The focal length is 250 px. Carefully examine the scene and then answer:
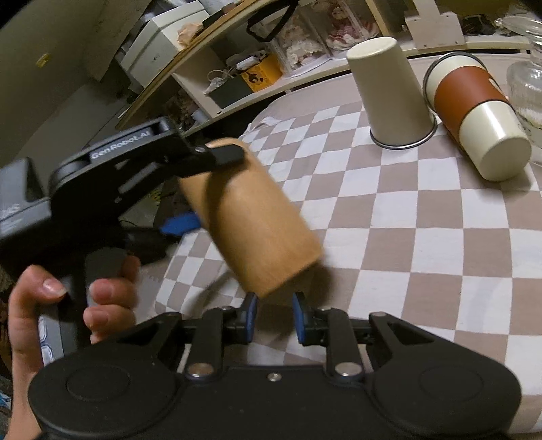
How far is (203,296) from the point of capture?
0.281 m

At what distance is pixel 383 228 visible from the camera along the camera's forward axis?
0.200 metres

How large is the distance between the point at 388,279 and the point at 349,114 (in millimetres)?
252

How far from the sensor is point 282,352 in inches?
7.42

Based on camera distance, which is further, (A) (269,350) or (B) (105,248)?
(A) (269,350)

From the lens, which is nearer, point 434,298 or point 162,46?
point 434,298

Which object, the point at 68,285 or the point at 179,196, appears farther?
the point at 179,196

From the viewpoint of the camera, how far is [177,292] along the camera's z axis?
1.035ft

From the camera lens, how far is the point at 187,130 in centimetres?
104.4

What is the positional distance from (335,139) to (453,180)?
168 mm

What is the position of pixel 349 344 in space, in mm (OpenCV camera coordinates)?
(21, 32, 68)

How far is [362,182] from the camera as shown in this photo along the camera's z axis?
0.791 ft

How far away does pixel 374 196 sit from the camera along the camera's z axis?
0.736 ft

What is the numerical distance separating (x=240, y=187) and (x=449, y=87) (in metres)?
0.198

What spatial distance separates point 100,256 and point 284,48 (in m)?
0.772

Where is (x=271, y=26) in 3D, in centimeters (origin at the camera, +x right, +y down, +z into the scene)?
(-1.5, -60.9, 55.2)

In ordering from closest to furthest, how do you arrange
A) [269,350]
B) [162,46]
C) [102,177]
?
[102,177] < [269,350] < [162,46]

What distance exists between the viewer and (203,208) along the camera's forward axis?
0.181 metres

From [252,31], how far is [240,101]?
0.292 metres

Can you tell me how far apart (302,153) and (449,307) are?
0.264 meters

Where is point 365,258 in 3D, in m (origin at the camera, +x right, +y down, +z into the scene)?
(0.071, 0.019, 0.195)

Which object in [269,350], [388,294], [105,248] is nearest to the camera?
[105,248]

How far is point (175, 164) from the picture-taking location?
0.466 feet
